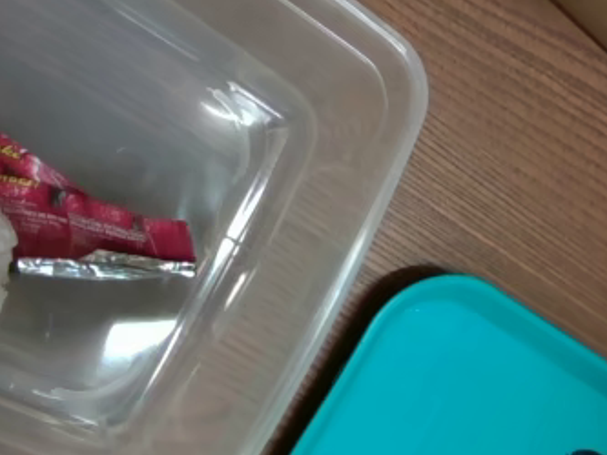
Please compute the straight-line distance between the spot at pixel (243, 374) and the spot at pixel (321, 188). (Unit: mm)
approx 94 mm
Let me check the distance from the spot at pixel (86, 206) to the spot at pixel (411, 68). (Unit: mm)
I'd say 123 mm.
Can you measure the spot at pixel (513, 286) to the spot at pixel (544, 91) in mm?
102 mm or so.
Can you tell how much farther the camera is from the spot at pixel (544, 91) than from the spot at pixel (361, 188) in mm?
131 mm farther.
